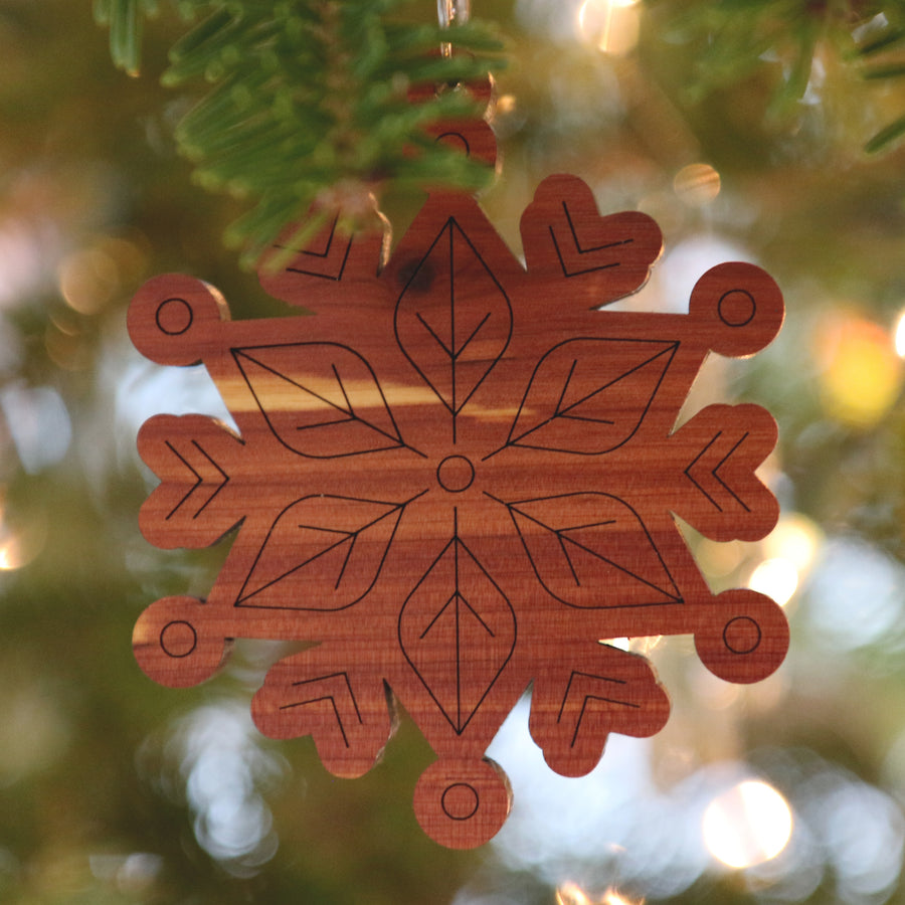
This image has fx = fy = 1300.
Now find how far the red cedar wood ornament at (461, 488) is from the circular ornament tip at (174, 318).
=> 4.1 centimetres
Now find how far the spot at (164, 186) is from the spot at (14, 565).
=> 6.4 centimetres
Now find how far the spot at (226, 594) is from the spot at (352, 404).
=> 2.8 centimetres
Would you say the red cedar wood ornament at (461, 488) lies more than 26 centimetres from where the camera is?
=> No
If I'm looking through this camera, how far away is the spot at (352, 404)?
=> 15.7 centimetres
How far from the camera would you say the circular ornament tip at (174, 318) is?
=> 16.1 centimetres
